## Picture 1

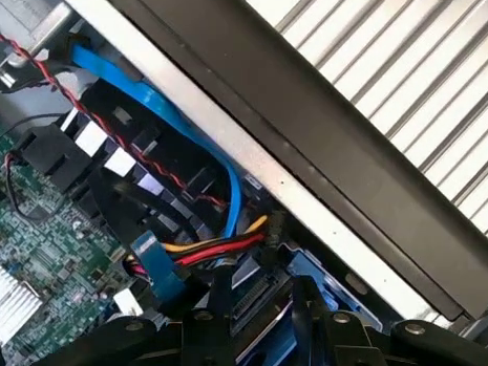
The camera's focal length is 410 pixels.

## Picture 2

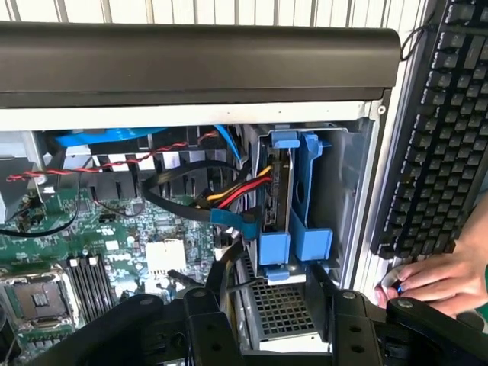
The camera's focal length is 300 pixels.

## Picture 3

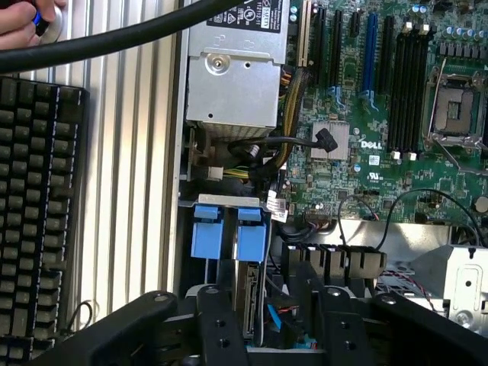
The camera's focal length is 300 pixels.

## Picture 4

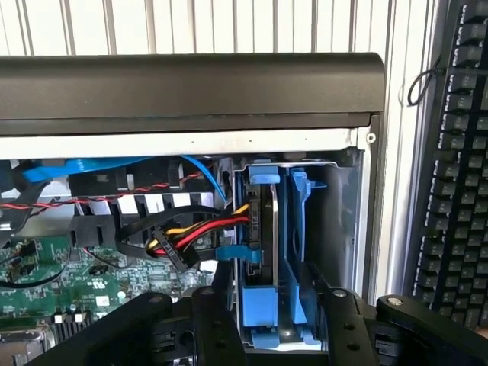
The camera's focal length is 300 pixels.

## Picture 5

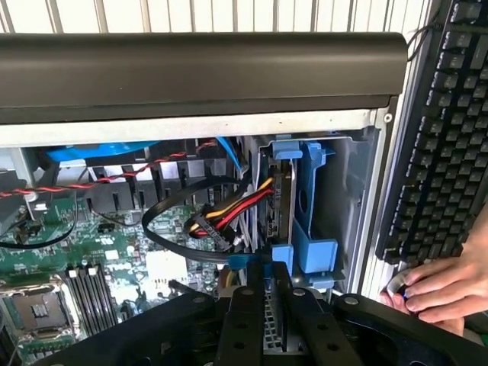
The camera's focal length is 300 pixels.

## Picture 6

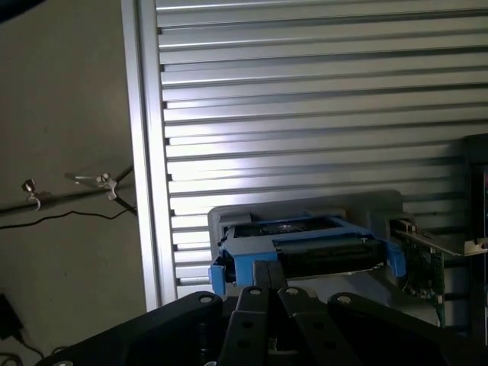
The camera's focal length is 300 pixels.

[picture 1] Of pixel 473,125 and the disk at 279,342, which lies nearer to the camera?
the disk at 279,342
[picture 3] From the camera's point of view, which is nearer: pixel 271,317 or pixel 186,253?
pixel 186,253
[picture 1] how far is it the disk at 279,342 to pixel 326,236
roughly 8.1 centimetres
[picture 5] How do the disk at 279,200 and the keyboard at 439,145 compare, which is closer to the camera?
the disk
